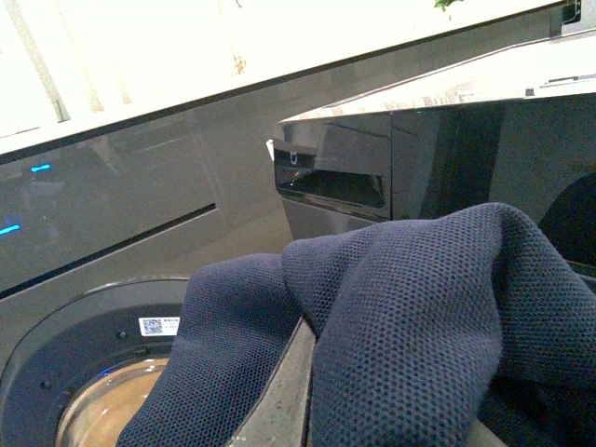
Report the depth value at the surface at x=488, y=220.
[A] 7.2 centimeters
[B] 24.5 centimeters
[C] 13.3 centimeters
[A]
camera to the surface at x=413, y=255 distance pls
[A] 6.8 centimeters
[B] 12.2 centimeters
[A]
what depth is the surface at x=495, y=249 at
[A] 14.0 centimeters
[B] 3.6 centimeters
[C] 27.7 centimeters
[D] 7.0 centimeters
[D]
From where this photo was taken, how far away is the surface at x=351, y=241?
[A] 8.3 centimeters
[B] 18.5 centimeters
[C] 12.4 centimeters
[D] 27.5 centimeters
[A]
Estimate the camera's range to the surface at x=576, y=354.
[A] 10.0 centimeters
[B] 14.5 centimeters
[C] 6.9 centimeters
[C]
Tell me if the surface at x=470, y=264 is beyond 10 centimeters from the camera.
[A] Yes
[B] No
[B]
